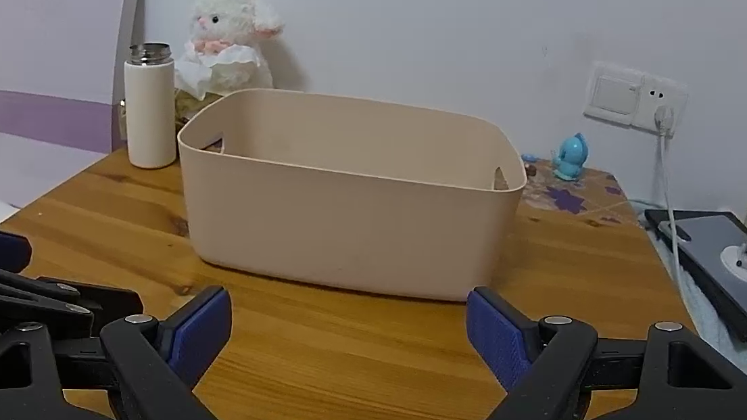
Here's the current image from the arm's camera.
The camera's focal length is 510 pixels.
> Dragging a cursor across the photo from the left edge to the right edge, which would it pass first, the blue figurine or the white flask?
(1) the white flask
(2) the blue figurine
(1)
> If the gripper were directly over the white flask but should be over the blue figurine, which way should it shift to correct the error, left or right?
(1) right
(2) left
(1)
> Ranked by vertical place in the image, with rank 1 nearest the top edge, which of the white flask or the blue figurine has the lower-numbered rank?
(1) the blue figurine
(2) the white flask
(2)
